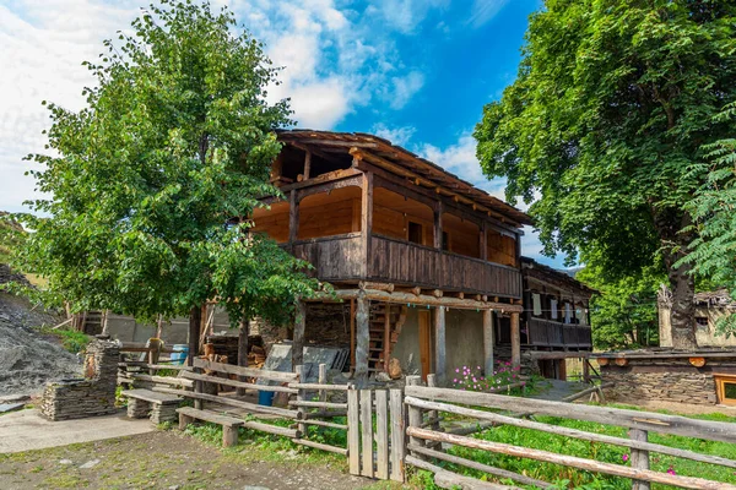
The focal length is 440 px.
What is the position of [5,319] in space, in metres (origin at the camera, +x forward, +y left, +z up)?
(17.22, 14.13, -2.89)

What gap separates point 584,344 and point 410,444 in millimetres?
22255

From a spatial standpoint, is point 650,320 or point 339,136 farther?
point 650,320

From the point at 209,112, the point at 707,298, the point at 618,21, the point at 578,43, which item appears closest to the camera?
the point at 209,112

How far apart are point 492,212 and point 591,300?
18754mm

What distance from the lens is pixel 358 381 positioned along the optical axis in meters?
10.2

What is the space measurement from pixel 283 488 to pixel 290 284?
4069mm

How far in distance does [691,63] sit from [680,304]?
24.7 ft

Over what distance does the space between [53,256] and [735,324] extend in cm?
1516

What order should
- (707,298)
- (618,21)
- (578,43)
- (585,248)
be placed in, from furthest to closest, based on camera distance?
(707,298)
(585,248)
(578,43)
(618,21)

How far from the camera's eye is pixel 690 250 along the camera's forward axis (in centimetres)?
1437

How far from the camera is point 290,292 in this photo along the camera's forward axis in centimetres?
921

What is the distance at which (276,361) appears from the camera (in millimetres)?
11820

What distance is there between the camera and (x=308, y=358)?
12734 millimetres

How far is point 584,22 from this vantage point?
1434 cm

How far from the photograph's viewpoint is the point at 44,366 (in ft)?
46.1

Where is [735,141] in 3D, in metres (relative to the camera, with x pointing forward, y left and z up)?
(9.97, -8.29, 2.34)

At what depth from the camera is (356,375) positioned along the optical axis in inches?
401

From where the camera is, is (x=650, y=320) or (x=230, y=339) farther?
(x=650, y=320)

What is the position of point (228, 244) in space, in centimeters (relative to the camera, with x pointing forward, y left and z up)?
(924, 291, 1)

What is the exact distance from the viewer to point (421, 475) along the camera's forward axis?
18.0ft

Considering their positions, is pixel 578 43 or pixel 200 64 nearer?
pixel 200 64

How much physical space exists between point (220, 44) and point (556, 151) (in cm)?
1284
